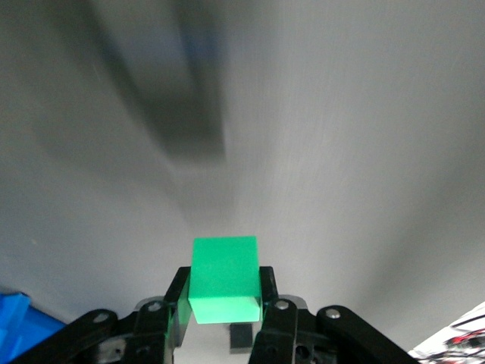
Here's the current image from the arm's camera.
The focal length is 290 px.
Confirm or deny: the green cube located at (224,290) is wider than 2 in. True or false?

False.

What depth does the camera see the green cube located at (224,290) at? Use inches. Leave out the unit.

5

